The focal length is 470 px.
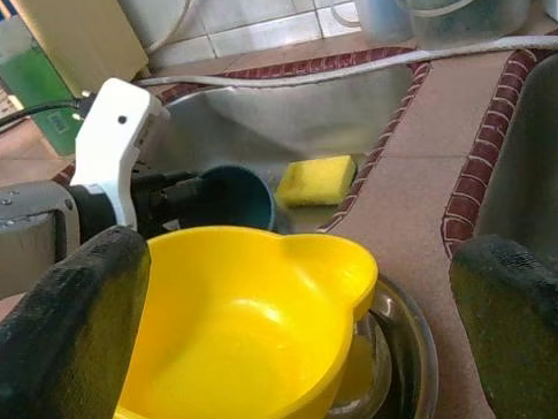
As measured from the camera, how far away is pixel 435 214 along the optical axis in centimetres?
28.2

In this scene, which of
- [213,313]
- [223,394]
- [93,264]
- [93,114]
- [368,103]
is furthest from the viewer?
[368,103]

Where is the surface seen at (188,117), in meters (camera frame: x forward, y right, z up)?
(0.681, -0.134, 0.134)

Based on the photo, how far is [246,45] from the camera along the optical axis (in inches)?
27.00

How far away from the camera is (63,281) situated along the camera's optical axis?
7.1cm

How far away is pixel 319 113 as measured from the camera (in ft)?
1.906

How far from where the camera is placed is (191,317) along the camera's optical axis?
219 mm

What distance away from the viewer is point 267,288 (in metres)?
0.221

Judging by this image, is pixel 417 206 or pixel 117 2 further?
pixel 117 2

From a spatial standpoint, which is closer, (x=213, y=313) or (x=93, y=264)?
(x=93, y=264)

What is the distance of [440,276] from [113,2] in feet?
2.205

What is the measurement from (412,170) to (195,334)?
19.1cm

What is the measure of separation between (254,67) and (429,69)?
26.3 centimetres

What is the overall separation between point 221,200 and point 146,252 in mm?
283

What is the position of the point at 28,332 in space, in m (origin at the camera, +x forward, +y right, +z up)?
(0.060, -0.034, -0.017)

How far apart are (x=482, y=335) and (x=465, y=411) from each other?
12.1cm

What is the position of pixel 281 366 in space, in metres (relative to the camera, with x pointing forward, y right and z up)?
(0.200, 0.001, -0.069)

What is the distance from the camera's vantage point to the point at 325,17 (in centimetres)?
60.1

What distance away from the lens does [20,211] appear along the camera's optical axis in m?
0.243

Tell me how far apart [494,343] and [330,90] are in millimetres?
491

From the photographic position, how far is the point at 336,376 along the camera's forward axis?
15.2 centimetres

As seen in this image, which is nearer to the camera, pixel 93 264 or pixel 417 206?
pixel 93 264

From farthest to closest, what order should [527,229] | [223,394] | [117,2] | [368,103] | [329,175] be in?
[117,2] > [329,175] > [368,103] > [527,229] > [223,394]
